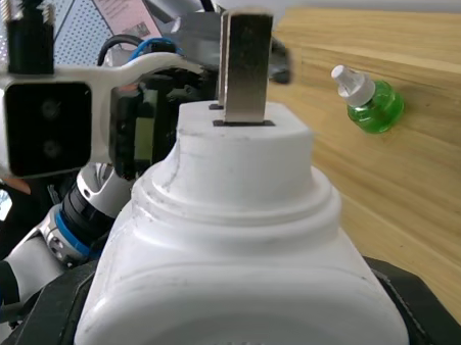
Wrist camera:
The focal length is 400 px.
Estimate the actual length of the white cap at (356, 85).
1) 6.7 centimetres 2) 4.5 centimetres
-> 2
